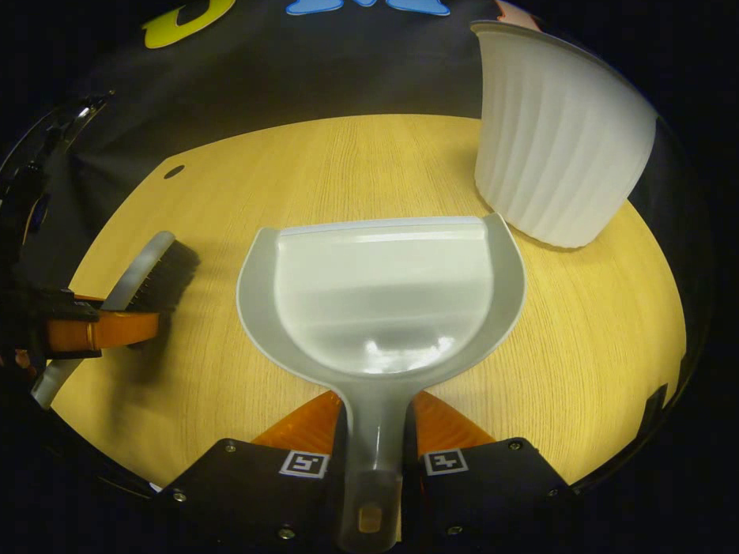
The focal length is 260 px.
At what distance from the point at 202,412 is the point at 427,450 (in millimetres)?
185

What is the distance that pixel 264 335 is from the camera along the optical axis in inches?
5.75

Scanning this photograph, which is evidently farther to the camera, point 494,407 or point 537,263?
point 537,263

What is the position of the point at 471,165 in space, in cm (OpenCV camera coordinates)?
(13.9, -17.7, 30.0)

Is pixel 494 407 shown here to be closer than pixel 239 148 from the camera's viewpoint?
Yes

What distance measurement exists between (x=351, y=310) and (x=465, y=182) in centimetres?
23.0

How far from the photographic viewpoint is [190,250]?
0.24 m

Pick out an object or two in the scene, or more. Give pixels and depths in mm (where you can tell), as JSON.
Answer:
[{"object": "broom", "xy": [141, 270]}, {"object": "dustpan", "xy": [382, 294], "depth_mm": 175}]

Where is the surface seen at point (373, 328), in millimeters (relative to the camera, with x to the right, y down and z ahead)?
(2, 39, 164)

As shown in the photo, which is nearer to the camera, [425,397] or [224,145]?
[425,397]

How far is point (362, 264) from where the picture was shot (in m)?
0.19

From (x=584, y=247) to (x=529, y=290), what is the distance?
121 mm

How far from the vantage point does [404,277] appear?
17.8 cm

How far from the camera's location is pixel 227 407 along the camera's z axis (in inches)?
5.96

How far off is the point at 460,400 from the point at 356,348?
0.276 feet

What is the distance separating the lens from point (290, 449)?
2.96 inches

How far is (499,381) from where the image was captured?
0.15 metres

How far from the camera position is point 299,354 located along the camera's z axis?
153mm
